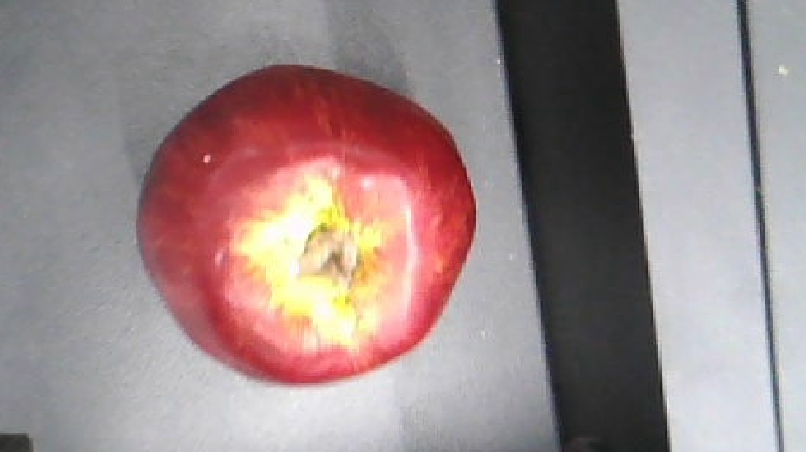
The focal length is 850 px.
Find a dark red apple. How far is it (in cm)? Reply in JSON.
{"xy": [306, 224], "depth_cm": 16.8}
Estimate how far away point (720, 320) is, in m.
0.188
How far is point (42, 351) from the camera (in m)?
0.245
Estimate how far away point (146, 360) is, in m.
0.248
